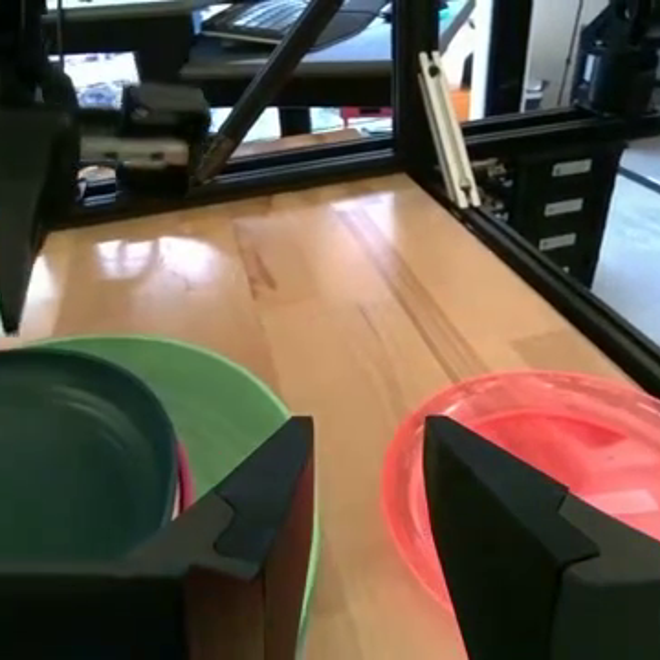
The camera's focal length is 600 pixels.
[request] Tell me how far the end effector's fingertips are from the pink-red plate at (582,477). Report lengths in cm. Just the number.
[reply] 20.2
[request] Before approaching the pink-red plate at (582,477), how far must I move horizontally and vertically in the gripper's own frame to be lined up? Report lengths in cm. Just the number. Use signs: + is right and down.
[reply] 11.3, 9.8
